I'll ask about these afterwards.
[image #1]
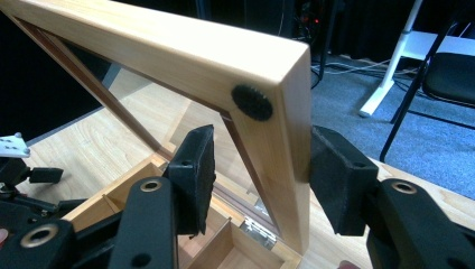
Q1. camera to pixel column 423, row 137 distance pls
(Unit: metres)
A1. 1.2

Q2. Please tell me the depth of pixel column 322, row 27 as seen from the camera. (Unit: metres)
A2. 1.6

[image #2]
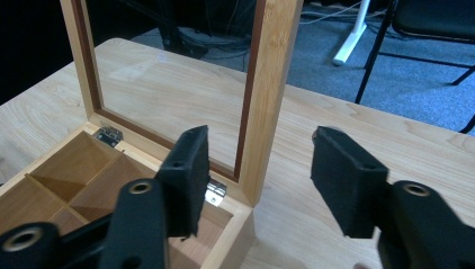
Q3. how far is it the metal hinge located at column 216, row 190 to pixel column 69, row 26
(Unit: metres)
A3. 0.2

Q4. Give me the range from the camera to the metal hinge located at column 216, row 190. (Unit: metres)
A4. 0.2

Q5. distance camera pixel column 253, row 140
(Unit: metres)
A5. 0.2

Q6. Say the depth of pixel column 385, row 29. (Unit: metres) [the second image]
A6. 0.9

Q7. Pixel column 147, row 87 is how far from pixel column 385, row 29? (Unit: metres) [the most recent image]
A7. 1.0

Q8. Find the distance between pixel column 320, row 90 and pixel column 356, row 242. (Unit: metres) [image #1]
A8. 1.4

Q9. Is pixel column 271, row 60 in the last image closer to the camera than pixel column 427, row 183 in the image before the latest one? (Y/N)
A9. Y

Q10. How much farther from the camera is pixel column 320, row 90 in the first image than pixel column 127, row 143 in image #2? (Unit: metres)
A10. 1.3

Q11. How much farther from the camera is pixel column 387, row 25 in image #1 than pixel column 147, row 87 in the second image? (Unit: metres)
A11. 1.4

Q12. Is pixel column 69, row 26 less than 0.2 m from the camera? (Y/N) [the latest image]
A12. N

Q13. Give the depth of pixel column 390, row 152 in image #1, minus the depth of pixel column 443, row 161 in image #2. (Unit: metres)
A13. 0.9

